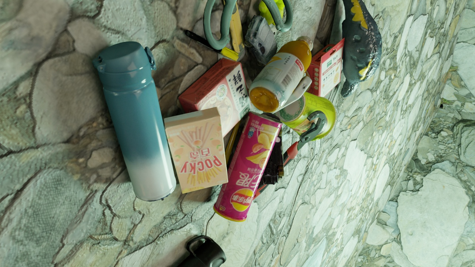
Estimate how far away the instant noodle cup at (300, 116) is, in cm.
77.9
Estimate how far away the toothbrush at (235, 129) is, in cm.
67.4
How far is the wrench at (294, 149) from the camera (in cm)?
76.9
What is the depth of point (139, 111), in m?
0.418
